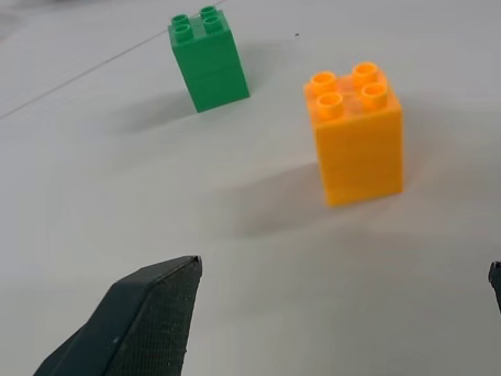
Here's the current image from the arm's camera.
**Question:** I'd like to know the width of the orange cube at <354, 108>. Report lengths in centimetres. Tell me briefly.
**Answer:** Side to side, the width of the orange cube at <354, 108> is about 3.1 cm.

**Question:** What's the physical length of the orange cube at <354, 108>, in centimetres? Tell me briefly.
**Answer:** The longest visible dimension of the orange cube at <354, 108> is 4.8 cm.

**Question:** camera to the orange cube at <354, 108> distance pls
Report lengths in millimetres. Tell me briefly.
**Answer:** The camera sees the orange cube at <354, 108> at a depth of 153 mm.

